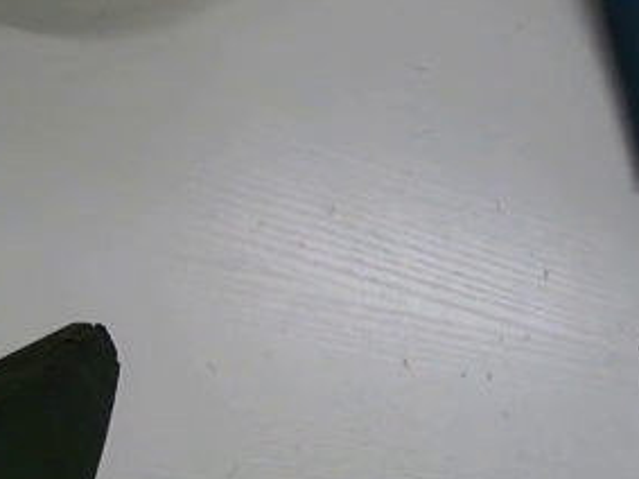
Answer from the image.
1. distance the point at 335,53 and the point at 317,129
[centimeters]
It's about 4 cm.
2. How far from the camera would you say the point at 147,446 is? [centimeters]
I'd estimate 37 cm.
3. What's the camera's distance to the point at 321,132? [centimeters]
That's 42 cm.
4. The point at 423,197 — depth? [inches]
The camera is 17 in from the point at 423,197.
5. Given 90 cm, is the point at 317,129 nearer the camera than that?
yes
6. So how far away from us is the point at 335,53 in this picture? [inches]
17 in, roughly.
